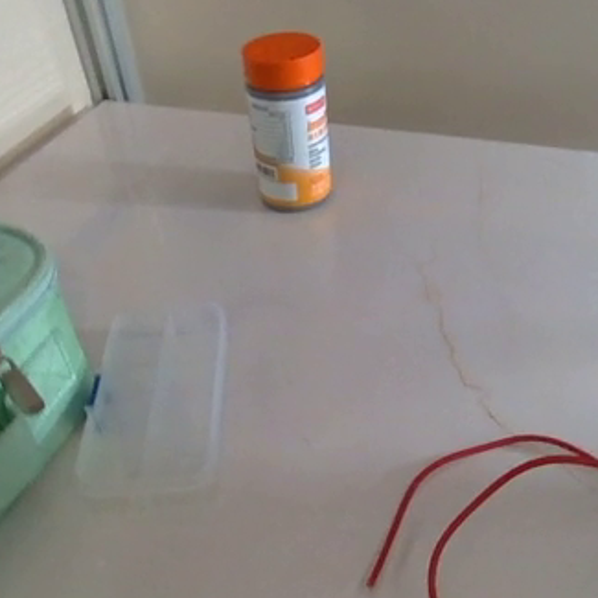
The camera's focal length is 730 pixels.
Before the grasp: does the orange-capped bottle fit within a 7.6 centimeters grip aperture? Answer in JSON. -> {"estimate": true}
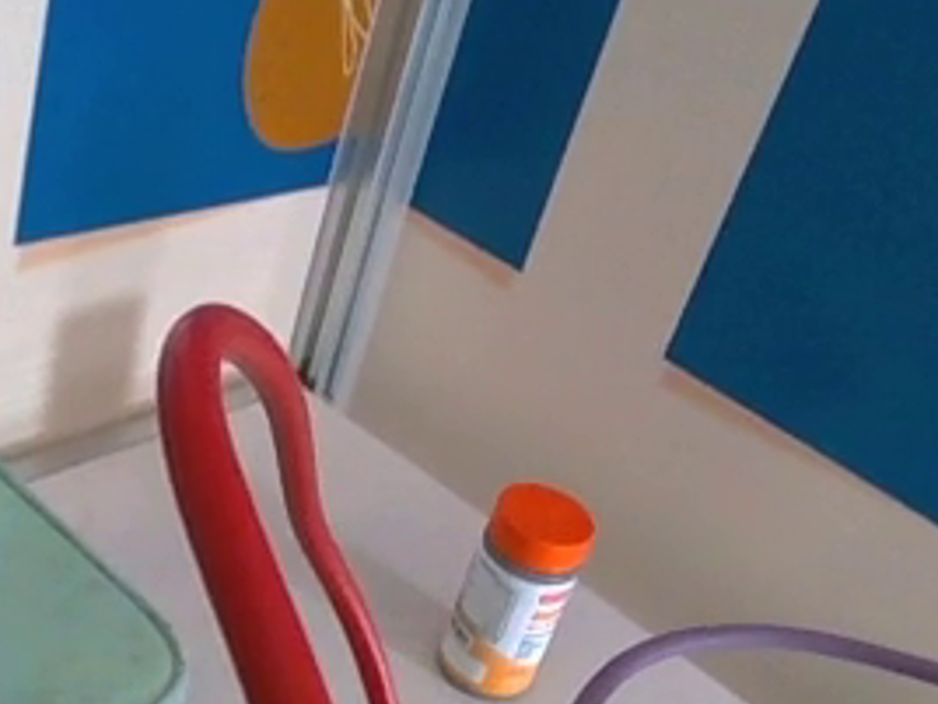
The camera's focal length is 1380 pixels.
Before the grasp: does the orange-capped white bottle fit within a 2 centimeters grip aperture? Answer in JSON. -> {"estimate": false}
